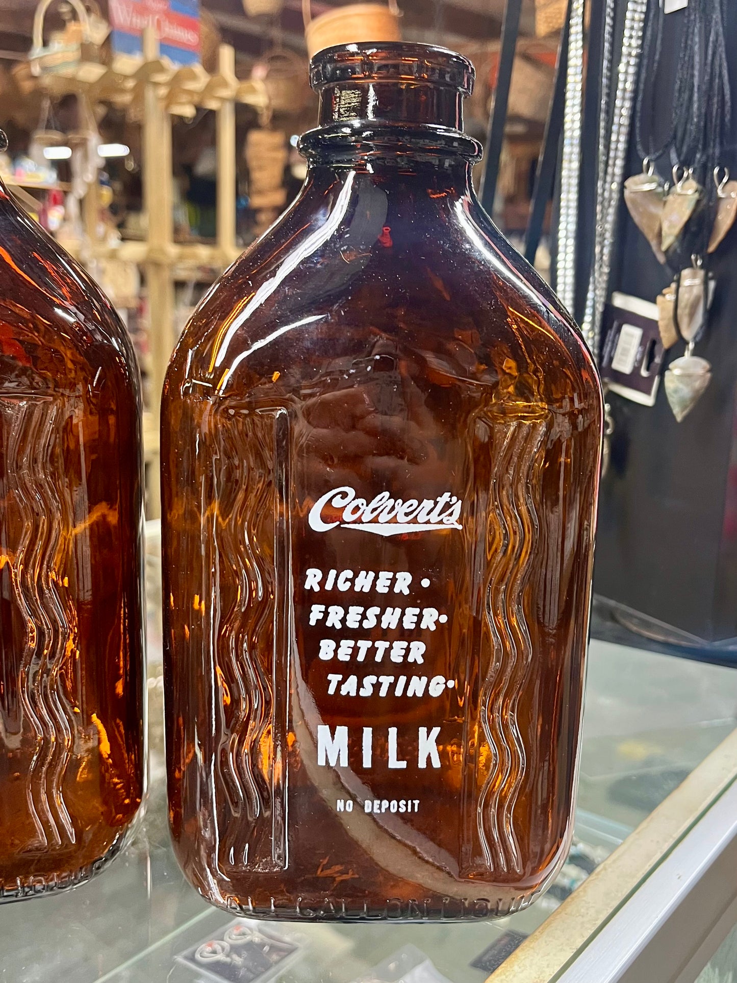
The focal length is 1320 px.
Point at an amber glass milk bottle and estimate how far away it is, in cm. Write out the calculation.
Location: (380, 533)
Edge pixels: (369, 916), (392, 43)
Apparent size = sqrt((392 - 369)^2 + (916 - 43)^2) = 873 px
Physical size: about 25.1 cm
Distance from the camera = focal length * physical size / apparent size = 1320 * 25.1 / 873 = 38.0 cm
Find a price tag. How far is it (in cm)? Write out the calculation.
Location: (632, 349)
Edge pixels: (625, 294), (637, 402)
Apparent size = sqrt((637 - 625)^2 + (402 - 294)^2) = 109 px
Physical size: about 4.6 cm
Distance from the camera = focal length * physical size / apparent size = 1320 * 4.6 / 109 = 55.7 cm
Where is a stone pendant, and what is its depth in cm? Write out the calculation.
Location: (646, 205)
Edge pixels: (644, 161), (658, 262)
Apparent size = sqrt((658 - 644)^2 + (262 - 161)^2) = 102 px
Physical size: about 4.2 cm
Distance from the camera = focal length * physical size / apparent size = 1320 * 4.2 / 102 = 54.4 cm
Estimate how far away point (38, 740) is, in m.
0.391
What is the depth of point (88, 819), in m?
0.398
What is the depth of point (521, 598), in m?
0.385
